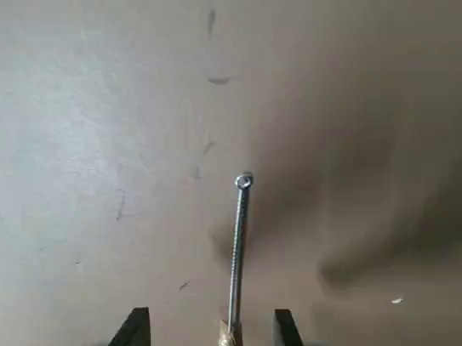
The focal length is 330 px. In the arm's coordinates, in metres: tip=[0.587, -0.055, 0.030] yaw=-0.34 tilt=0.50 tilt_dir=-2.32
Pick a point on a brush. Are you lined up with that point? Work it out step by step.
Brush: at (238, 256)
Where the gripper would land: (227, 278)
Error right in the image ~ 0.006 m
Error up in the image ~ 0.018 m
Image right, in the arm's axes = (cos(yaw), sin(yaw)) = (cos(-0.34), sin(-0.34)) = (0.943, -0.333)
Image up, in the arm's axes = (-sin(yaw), cos(yaw)) = (0.333, 0.943)
Move = error right * image right + error up * image up = 0.006 * (0.943, -0.333) + 0.018 * (0.333, 0.943) = (0.012, 0.015) m
New position = tip + move = (0.587, -0.055) + (0.012, 0.015) = (0.599, -0.040) m
Distance to move = sqrt(0.012**2 + 0.015**2) = 0.019 m
Lined up (within 0.02 m)? 0.019 < 0.02, so yes
